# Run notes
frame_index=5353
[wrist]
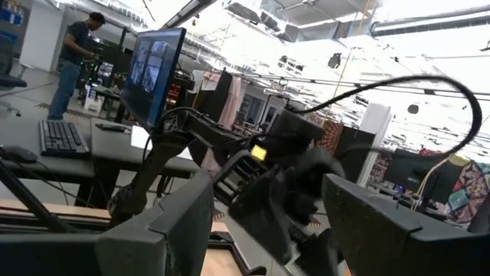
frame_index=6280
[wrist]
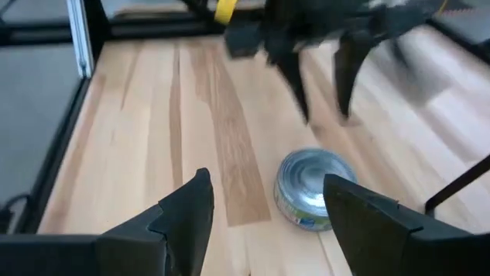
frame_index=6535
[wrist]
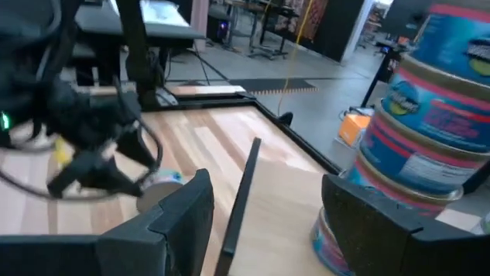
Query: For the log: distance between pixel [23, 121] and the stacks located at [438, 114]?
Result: 38 centimeters.
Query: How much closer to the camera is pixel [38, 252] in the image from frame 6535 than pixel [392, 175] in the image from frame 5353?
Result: 301 centimeters.
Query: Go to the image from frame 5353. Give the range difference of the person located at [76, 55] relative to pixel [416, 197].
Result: 102 centimeters.
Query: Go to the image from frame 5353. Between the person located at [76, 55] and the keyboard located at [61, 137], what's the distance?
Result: 330 centimeters.
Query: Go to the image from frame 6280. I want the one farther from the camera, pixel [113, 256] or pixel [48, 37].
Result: Pixel [48, 37].
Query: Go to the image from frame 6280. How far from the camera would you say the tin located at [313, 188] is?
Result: 25 centimeters.
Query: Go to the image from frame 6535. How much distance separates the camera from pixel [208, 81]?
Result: 338 centimeters.
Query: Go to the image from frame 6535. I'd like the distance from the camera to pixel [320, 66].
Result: 536 centimeters.
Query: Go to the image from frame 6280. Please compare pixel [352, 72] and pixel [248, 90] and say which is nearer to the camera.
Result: Pixel [352, 72].
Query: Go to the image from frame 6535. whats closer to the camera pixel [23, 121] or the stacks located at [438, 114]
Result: The stacks located at [438, 114].
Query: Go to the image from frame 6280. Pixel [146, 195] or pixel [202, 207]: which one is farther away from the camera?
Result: Pixel [146, 195].
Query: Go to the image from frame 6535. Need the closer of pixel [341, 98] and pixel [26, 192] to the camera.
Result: Pixel [26, 192].
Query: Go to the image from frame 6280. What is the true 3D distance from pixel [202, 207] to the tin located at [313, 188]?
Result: 19 centimeters.
